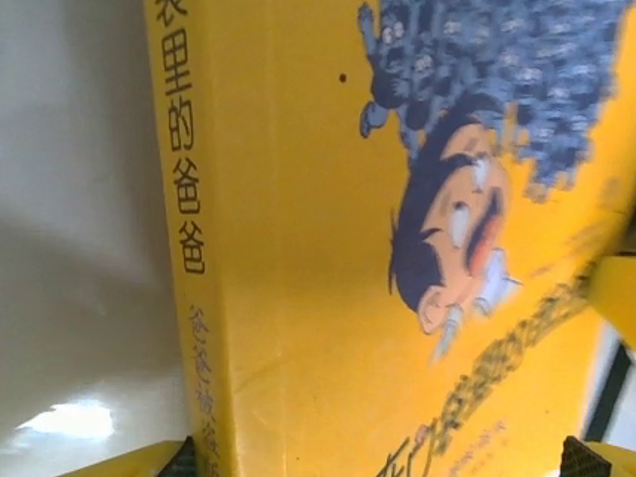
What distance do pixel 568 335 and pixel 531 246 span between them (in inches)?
1.98

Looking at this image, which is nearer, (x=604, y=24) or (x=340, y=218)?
(x=340, y=218)

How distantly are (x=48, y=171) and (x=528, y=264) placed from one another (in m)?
0.10

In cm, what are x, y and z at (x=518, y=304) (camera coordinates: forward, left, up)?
(14.2, -5.0, -1.7)

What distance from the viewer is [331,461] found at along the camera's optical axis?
0.332 ft

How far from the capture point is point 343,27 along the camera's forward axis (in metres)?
0.08

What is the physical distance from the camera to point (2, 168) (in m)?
0.08

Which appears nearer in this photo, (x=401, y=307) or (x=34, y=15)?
(x=34, y=15)

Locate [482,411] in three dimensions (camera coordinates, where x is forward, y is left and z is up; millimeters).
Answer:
(145, -42, -44)

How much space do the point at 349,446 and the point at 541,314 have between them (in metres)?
0.08

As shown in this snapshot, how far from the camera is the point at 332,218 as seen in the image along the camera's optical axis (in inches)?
3.43

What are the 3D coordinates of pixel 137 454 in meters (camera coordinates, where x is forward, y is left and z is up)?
(0.088, 0.027, -0.032)

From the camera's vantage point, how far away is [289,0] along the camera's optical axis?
73 mm

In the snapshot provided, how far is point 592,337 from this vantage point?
0.610ft

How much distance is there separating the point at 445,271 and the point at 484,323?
0.03 m

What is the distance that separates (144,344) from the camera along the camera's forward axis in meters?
0.10

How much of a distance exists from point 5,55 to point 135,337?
0.156ft

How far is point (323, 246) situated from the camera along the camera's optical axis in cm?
8.7

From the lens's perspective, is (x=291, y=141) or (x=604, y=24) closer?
(x=291, y=141)

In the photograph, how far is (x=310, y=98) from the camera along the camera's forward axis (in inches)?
3.10

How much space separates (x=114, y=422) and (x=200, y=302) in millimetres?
40
